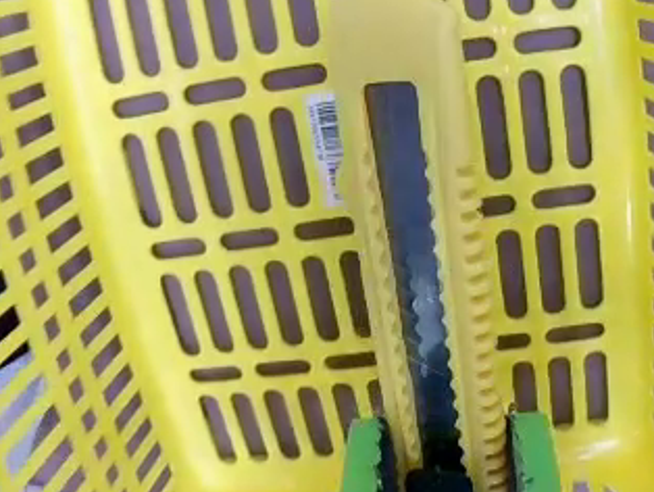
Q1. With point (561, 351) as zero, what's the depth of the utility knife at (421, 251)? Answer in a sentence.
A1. My estimate is -14.6 centimetres.

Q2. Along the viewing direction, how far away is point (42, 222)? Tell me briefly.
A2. Depth: 23.7 centimetres.

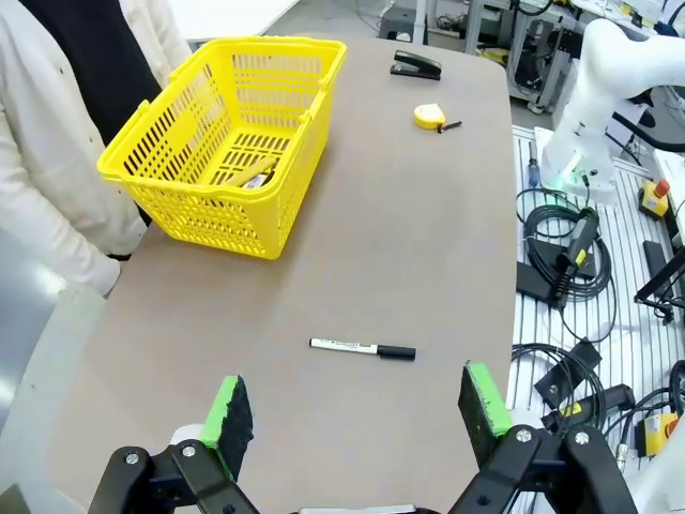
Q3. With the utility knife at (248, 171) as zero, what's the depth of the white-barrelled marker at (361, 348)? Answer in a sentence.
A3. My estimate is -15.9 centimetres.

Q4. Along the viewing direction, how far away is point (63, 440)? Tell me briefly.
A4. Depth: 41.1 centimetres.

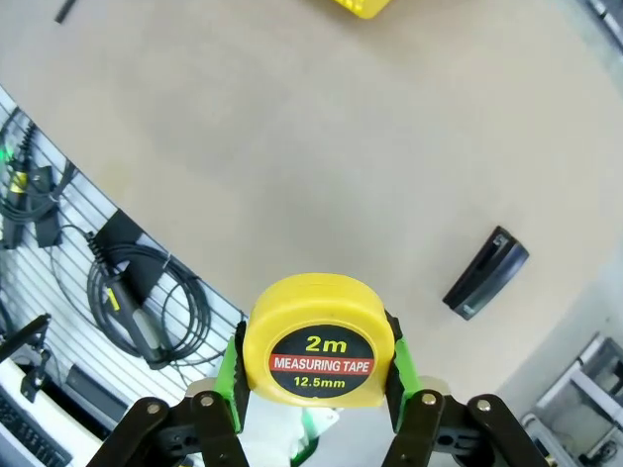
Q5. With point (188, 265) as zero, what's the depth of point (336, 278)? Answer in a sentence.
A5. My estimate is -29.2 centimetres.

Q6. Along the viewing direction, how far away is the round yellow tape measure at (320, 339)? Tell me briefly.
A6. Depth: 11.5 centimetres.

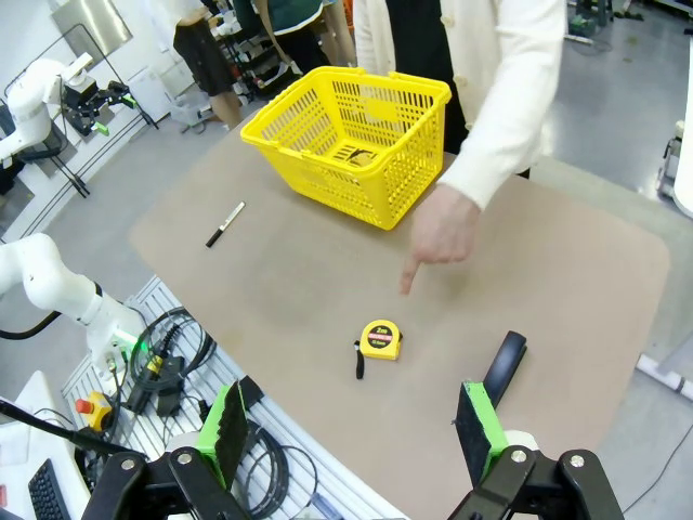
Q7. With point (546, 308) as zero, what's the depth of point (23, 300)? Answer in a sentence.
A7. My estimate is 222.2 centimetres.

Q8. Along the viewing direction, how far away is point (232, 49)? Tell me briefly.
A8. Depth: 282.1 centimetres.

